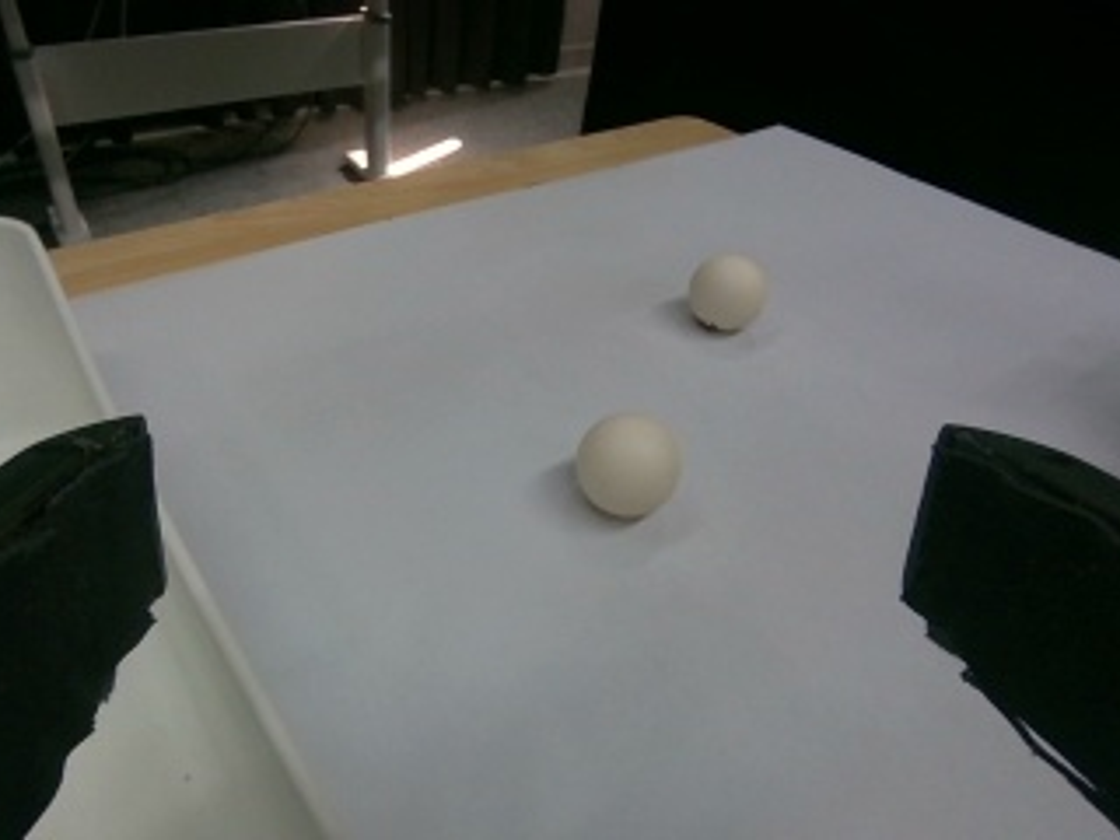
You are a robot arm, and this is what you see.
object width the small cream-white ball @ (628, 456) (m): 0.039
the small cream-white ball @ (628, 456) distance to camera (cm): 28.2
